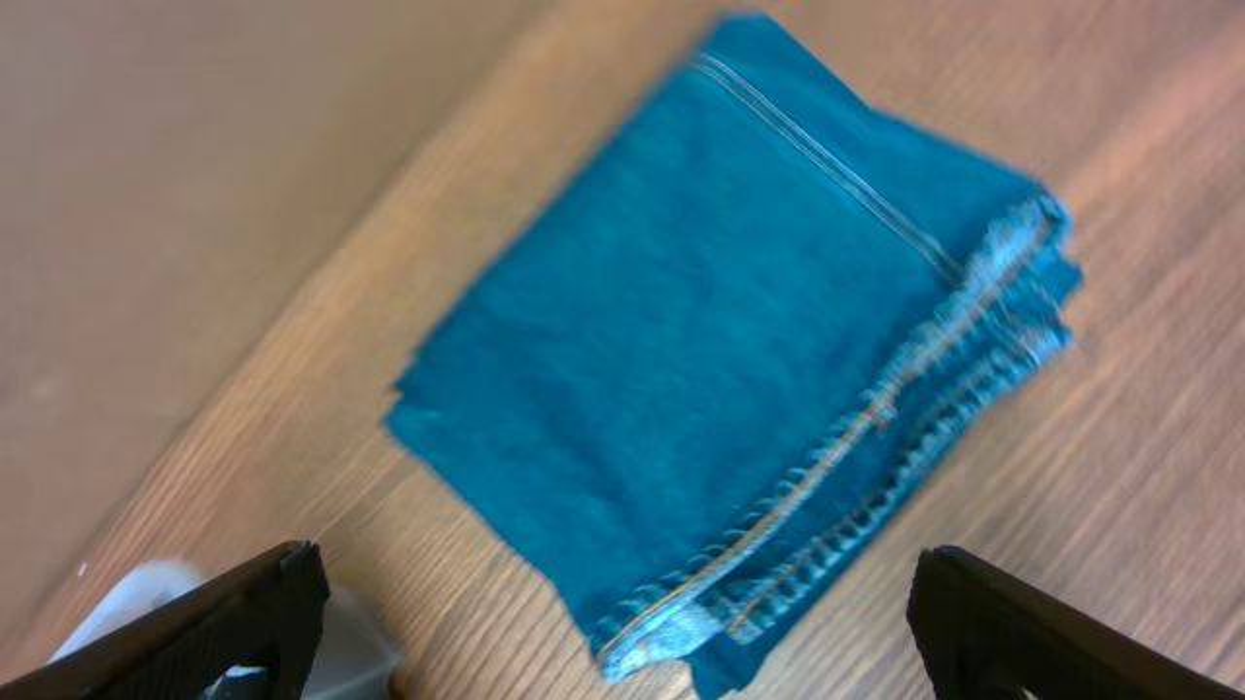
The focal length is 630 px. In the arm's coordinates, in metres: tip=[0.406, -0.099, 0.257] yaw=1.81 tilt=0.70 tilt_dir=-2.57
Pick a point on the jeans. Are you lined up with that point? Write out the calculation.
Jeans: at (693, 387)
Spot straight below the gripper: (742, 520)
Offset right in the image ≈ -0.022 m
Offset up in the image ≈ 0.066 m
Image right, in the arm's axes = (cos(yaw), sin(yaw)) = (cos(1.81), sin(1.81)) = (-0.237, 0.972)
Image up, in the arm's axes = (-sin(yaw), cos(yaw)) = (-0.972, -0.237)
Move = offset right × image right + offset up × image up = -0.022 × (-0.237, 0.972) + 0.066 × (-0.972, -0.237) = (-0.059, -0.037) m
Target = tip + move = (0.406, -0.099) + (-0.059, -0.037) = (0.347, -0.136) m
Distance to move = √((-0.059)² + (-0.037)²) = 0.070 m
Lined up (within 0.02 m)? 0.070 ≥ 0.02, so no
